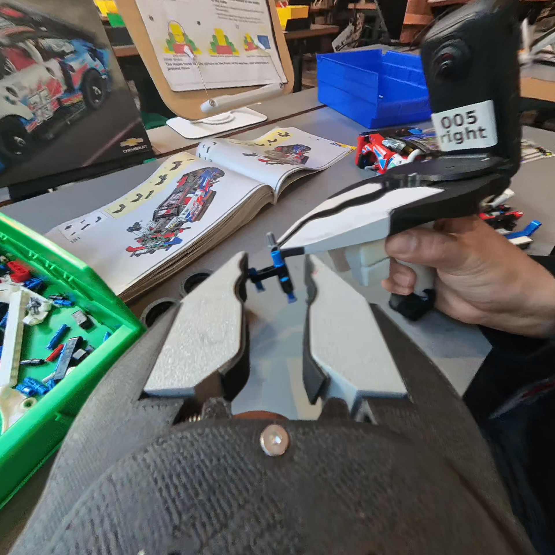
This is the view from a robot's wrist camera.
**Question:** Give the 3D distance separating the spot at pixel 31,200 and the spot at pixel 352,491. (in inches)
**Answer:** 21.6 inches.

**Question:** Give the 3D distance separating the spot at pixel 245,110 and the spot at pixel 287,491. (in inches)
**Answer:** 31.3 inches.

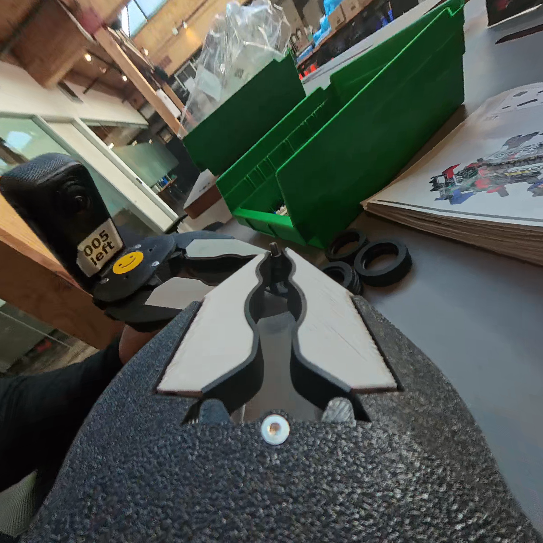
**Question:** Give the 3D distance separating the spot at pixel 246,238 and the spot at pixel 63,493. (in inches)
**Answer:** 15.9 inches.

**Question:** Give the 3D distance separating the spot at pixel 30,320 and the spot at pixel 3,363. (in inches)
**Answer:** 30.1 inches.

